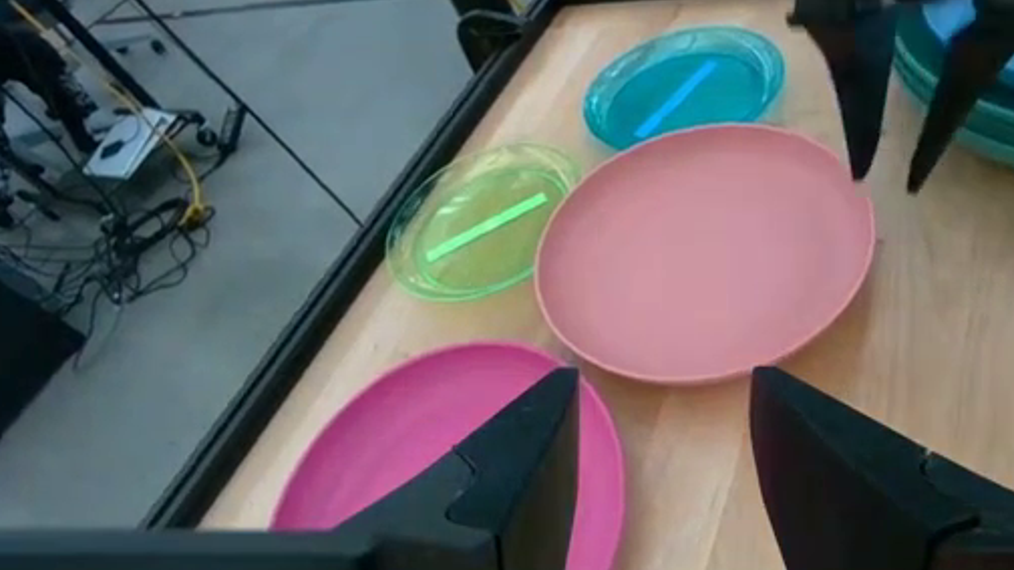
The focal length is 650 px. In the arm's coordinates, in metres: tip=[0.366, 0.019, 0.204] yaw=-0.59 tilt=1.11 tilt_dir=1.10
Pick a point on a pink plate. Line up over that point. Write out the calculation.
Pink plate: pixel (707, 248)
Going straight down, the gripper lands: below the picture
Gap right in the picture ≈ 0.006 m
Gap up in the picture ≈ 0.236 m
Picture right, in the arm's axes = (cos(yaw), sin(yaw)) = (cos(-0.59), sin(-0.59)) = (0.831, -0.556)
Picture up, in the arm's axes = (-sin(yaw), cos(yaw)) = (0.556, 0.831)
Move = gap right × picture right + gap up × picture up = 0.006 × (0.831, -0.556) + 0.236 × (0.556, 0.831) = (0.136, 0.193) m
Target = tip + move = (0.366, 0.019) + (0.136, 0.193) = (0.502, 0.212) m
Length of the move = √(0.136² + 0.193²) = 0.236 m
Lined up to begin with (within 0.02 m)? 0.236 ≥ 0.02, so no
